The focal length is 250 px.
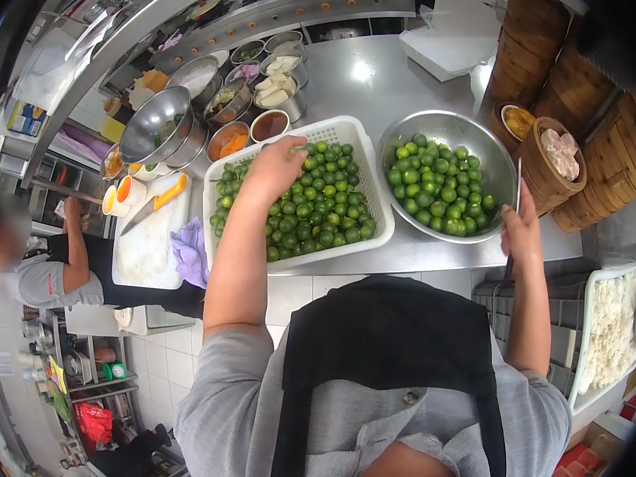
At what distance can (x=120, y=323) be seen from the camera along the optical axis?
1.110 meters

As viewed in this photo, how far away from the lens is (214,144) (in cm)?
56.1

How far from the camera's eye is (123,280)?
2.015ft

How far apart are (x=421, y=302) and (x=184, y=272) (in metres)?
0.552

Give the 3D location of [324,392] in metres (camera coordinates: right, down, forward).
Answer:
(0.007, 0.125, 0.171)

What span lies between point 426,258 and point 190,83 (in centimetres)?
75.5

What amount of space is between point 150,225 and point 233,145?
1.205 ft

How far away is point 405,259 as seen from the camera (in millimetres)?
460

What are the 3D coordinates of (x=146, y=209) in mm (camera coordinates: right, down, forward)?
(-551, -98, 647)

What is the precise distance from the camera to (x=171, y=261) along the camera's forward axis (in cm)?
57.6

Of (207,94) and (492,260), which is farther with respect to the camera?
(207,94)

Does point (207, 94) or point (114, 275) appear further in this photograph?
point (114, 275)

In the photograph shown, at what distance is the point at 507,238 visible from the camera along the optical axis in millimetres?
288

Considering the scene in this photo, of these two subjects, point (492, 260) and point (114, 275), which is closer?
point (492, 260)

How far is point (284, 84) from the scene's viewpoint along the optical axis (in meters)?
0.516

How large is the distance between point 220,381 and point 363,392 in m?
0.131

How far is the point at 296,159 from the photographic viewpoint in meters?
0.344

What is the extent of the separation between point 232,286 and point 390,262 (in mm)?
304

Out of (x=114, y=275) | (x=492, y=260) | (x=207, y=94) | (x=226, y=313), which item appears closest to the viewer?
(x=226, y=313)

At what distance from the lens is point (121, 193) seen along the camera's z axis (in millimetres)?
605

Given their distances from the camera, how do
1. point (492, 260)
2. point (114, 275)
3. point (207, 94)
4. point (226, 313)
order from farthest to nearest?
point (114, 275), point (207, 94), point (492, 260), point (226, 313)

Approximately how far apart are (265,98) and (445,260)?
21.41 inches

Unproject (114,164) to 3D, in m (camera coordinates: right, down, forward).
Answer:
(-0.741, -0.286, 0.641)
